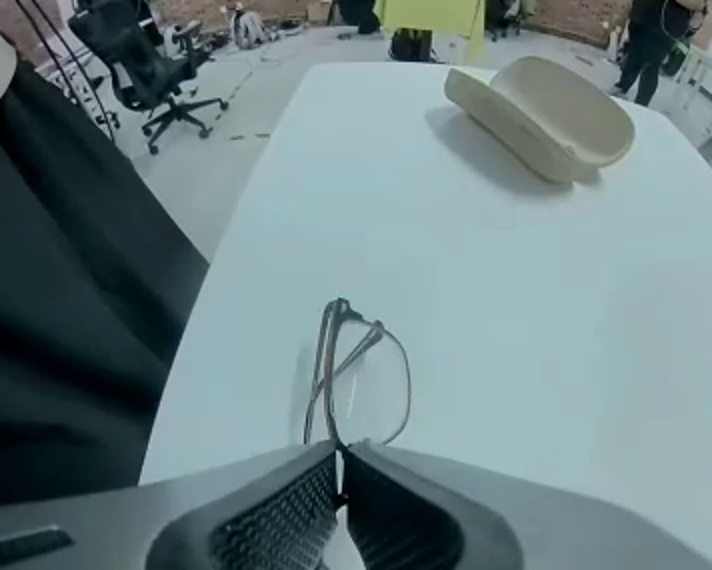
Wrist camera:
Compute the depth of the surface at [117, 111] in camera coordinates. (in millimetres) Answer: 2302
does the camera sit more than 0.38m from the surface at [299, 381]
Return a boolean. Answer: false
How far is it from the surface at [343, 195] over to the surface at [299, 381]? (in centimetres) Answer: 15.1
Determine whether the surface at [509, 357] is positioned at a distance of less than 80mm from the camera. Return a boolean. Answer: false
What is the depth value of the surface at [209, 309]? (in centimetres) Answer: 18.9
